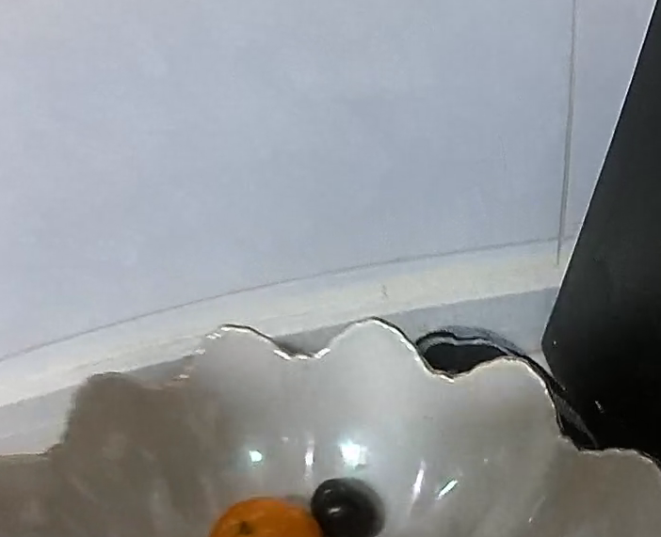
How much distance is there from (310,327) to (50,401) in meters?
0.152

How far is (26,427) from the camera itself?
296 millimetres

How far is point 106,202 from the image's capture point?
26.0cm

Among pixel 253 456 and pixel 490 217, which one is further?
pixel 490 217

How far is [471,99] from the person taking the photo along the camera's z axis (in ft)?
0.830

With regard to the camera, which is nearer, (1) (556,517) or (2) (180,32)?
(1) (556,517)

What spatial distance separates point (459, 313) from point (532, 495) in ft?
0.400

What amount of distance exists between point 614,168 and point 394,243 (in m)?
0.125

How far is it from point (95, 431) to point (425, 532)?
5.75 inches

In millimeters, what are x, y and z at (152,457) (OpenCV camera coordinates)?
(-79, 77, 234)

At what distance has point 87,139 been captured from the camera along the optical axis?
24.3cm

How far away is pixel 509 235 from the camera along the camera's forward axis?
29.2 centimetres

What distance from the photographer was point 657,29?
0.468 feet

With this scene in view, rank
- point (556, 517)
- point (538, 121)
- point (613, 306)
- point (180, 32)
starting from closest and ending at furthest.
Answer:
point (556, 517) → point (613, 306) → point (180, 32) → point (538, 121)

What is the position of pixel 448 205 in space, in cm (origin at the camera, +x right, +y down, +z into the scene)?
(5.6, -3.2, 28.1)

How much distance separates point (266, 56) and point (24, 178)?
12.2 centimetres

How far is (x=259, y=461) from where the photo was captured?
236 mm

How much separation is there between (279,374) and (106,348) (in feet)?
0.373

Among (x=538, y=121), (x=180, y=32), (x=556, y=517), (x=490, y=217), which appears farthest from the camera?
(x=490, y=217)

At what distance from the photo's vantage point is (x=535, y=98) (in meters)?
0.254

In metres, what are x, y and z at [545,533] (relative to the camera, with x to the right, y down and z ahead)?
(0.074, 0.090, 0.175)

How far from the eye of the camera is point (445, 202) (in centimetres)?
28.1

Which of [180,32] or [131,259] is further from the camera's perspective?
[131,259]
